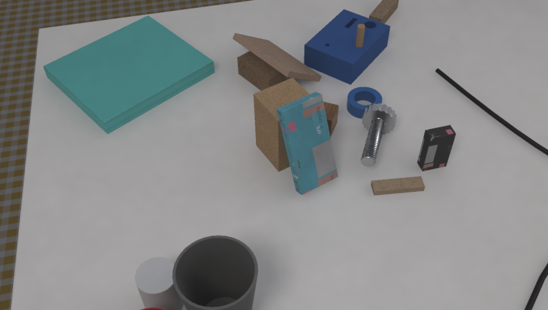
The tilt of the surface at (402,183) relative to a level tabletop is 0 degrees.
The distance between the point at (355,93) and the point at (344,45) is 9.4 cm.
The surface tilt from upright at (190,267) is 7 degrees.
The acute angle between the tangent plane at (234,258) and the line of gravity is 7 degrees.
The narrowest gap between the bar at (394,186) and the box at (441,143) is 1.6 cm.
